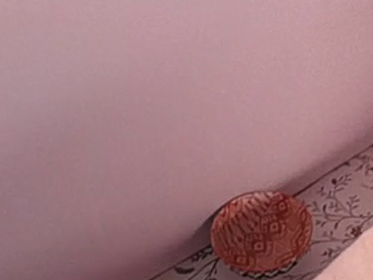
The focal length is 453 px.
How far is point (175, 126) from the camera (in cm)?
45.6
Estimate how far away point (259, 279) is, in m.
0.502
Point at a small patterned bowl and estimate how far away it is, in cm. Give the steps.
Position in the image: (262, 231)
Opposite edges: (210, 235), (311, 235)
Size in pixels = 311 - 210 = 101 px
Physical size ≈ 11.6 cm
Depth = focal length × physical size / size in pixels = 453 × 11.6 / 101 = 52.0 cm
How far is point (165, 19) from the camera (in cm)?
39.3
